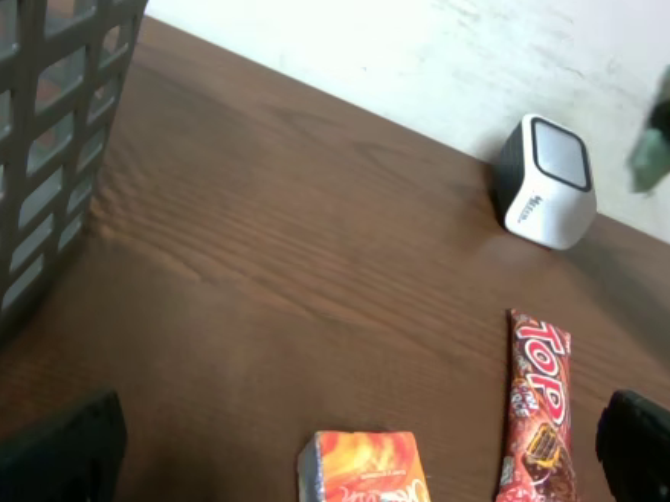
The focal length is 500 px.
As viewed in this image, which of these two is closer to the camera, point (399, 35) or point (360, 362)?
point (360, 362)

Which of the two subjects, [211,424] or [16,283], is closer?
[16,283]

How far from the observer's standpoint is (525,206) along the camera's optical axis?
474 millimetres

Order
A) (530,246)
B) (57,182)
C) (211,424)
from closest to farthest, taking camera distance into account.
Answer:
1. (57,182)
2. (211,424)
3. (530,246)

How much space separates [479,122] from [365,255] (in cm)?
29.3

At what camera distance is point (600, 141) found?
57.7 cm

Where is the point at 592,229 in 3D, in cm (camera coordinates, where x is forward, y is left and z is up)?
(58.5, -31.3, 2.6)

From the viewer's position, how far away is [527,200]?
0.470 m

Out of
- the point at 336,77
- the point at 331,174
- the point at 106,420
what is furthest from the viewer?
the point at 336,77

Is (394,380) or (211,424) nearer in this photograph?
(211,424)

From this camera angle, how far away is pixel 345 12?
51.6 centimetres

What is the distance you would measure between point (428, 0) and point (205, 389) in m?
0.443

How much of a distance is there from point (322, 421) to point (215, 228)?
5.78 inches

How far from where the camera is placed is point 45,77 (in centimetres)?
14.8

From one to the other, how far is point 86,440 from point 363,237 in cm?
31.6

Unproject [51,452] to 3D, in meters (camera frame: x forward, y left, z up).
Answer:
(0.078, 0.044, -0.031)

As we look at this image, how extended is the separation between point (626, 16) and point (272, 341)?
49.3 centimetres

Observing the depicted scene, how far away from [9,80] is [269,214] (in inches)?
10.01

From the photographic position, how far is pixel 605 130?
22.31 inches

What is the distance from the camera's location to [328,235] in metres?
0.376

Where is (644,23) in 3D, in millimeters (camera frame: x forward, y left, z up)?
(494, -323, 237)

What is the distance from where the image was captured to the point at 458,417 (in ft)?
0.977

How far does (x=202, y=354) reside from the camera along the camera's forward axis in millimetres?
261
